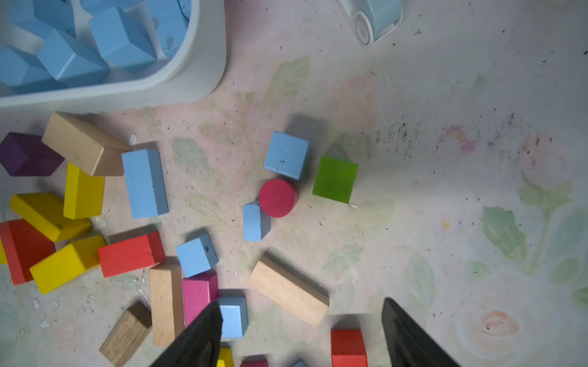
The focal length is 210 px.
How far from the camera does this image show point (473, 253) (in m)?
0.18

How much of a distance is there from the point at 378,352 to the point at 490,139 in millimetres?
203

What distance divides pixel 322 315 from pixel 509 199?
7.28 inches

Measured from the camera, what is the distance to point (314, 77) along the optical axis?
18.6 cm

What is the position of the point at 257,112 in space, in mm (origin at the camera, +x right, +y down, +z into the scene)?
(-37, -68, 194)

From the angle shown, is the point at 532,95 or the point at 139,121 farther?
the point at 139,121

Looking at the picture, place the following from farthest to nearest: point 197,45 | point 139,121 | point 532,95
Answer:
1. point 139,121
2. point 532,95
3. point 197,45

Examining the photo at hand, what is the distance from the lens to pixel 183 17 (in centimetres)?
18.0

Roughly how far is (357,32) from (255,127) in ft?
0.38

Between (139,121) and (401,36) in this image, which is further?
(139,121)

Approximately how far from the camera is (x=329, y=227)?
19.3 cm

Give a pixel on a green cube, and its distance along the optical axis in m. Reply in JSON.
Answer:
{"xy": [335, 179], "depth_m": 0.160}

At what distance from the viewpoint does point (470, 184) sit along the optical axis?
177mm

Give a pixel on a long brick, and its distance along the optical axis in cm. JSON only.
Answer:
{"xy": [144, 183], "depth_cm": 19.6}

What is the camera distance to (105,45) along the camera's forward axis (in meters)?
0.17

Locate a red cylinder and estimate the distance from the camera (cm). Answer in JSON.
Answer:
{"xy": [277, 198], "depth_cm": 16.6}

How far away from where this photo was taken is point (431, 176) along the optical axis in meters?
0.18

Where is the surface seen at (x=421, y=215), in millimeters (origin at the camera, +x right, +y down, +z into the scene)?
(110, 21, 183)

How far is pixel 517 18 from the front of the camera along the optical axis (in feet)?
0.54
